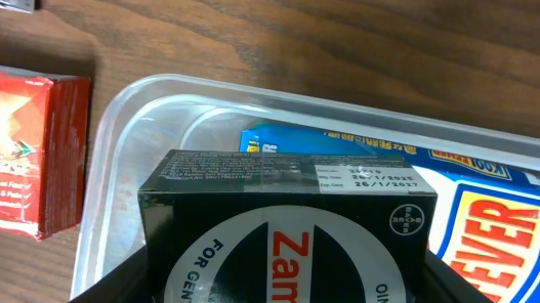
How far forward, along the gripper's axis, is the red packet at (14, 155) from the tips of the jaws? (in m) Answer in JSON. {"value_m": 0.071}
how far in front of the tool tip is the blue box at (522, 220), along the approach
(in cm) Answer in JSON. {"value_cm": 3.8}
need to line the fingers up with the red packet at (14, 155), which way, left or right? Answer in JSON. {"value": "left"}
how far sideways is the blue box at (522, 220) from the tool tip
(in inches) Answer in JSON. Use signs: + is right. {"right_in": 3.7}
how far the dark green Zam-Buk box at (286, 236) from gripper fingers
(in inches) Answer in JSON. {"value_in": 1.1}
